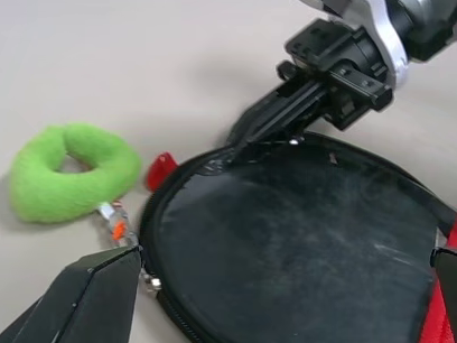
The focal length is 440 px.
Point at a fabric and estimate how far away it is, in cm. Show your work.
Location: (45, 194)
Endpoints: (10, 173), (138, 173)
Size in pixels = 138 - 10 = 128 px
Actual size ≈ 6.7 cm
Depth = focal length · actual size / size in pixels = 440 · 6.7 / 128 = 23.0 cm
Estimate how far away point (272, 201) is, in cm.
25.1
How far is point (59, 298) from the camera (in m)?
0.071
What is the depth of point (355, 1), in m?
0.249
